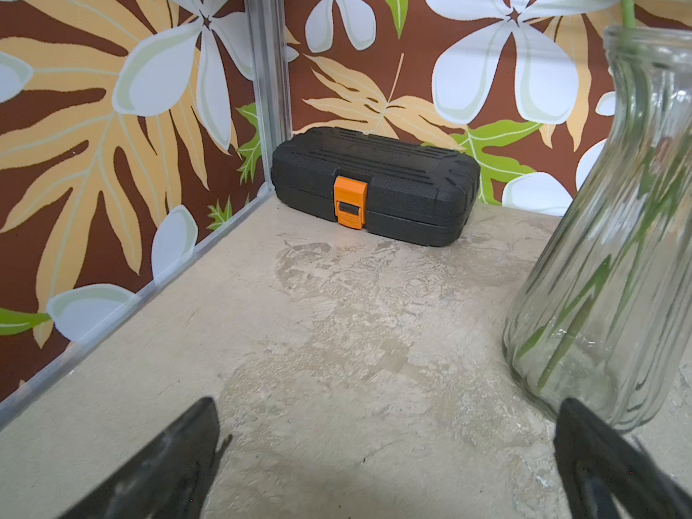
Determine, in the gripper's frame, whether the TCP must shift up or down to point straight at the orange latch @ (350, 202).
In the tool frame, pointing straight at the orange latch @ (350, 202) requires the gripper to move down.

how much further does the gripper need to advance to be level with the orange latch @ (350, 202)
Along the gripper's pointing direction, the orange latch @ (350, 202) lies ahead of the fingertips by 28.5 cm.

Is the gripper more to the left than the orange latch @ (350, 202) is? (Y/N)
N

